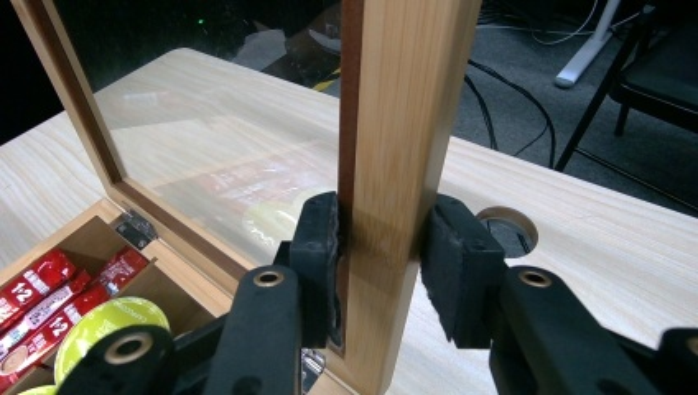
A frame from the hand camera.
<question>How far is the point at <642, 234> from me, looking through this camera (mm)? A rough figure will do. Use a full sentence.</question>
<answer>Looking through the camera, the point at <642, 234> is about 272 mm away.</answer>
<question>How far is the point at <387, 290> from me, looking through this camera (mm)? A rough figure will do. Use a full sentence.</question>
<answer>Looking through the camera, the point at <387, 290> is about 99 mm away.</answer>
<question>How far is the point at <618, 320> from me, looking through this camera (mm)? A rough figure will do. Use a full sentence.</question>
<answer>Looking through the camera, the point at <618, 320> is about 234 mm away.</answer>
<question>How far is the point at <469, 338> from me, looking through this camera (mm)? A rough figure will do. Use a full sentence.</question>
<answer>Looking through the camera, the point at <469, 338> is about 77 mm away.</answer>
